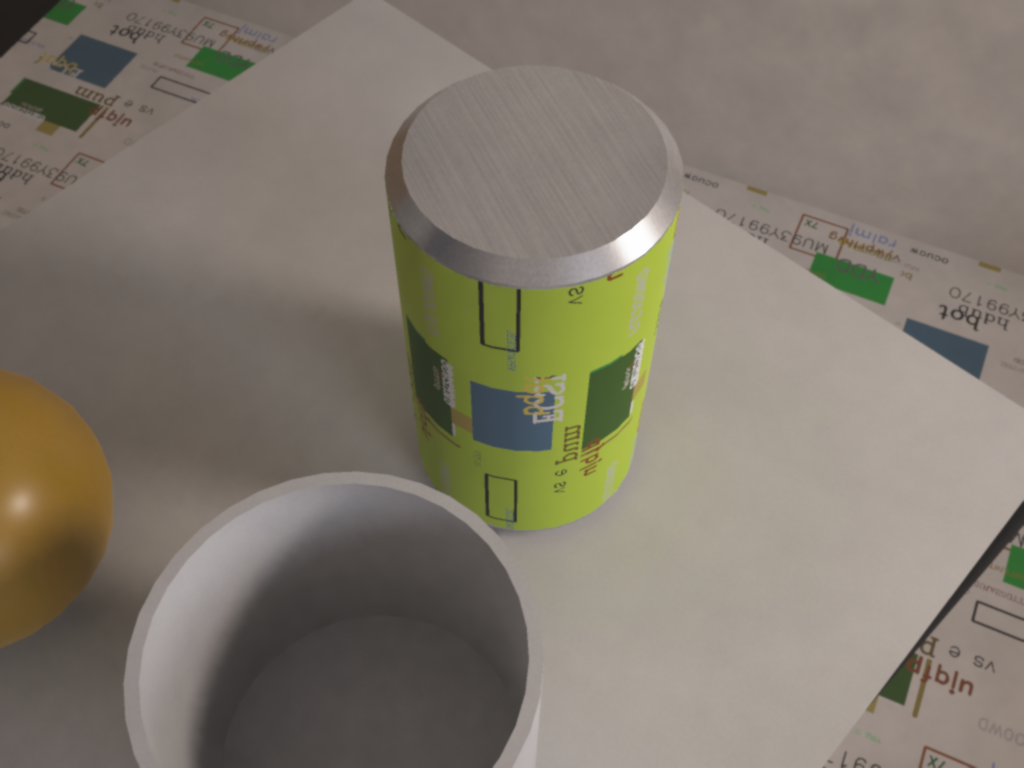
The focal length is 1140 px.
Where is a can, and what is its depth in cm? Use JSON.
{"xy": [531, 285], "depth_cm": 23.3}
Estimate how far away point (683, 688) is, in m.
0.308
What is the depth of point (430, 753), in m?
0.294
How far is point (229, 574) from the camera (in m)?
0.260
